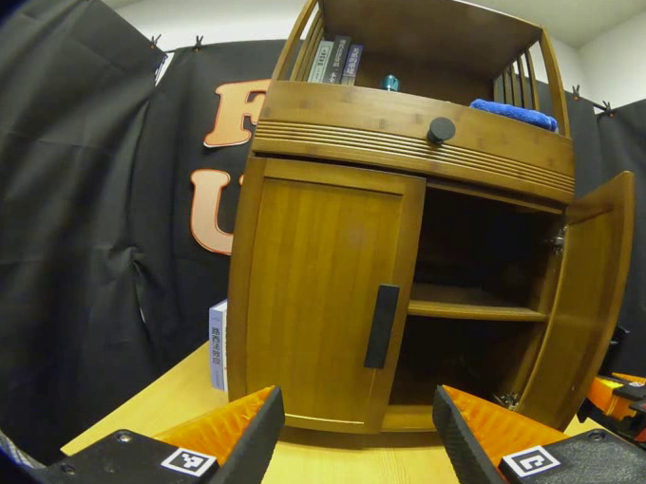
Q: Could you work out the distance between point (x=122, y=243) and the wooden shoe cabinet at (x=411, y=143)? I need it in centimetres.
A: Close to 103.3 centimetres.
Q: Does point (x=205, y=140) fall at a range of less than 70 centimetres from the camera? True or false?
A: false
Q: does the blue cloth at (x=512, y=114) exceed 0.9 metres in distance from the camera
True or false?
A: false
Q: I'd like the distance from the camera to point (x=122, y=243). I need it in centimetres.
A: Point (x=122, y=243) sits about 94.6 centimetres away.
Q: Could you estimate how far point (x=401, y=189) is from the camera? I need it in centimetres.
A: About 44.0 centimetres.
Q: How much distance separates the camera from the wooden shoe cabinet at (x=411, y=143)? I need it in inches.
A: 17.1 inches.
